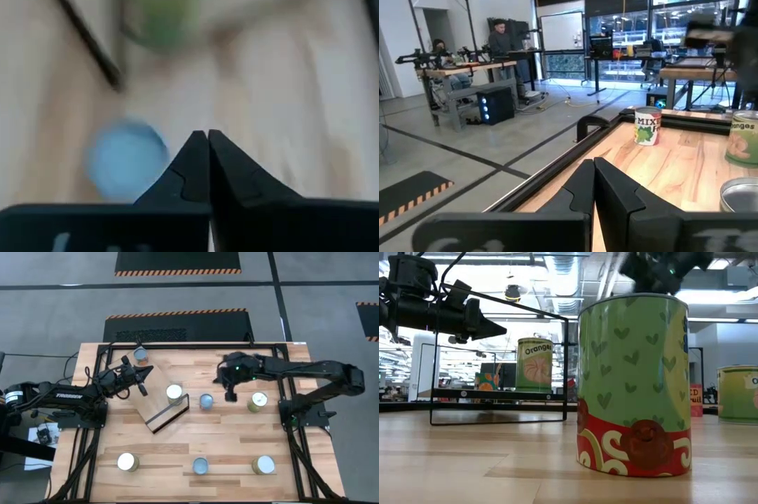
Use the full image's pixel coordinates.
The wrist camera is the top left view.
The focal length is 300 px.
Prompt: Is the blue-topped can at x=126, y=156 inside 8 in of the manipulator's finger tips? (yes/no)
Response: yes

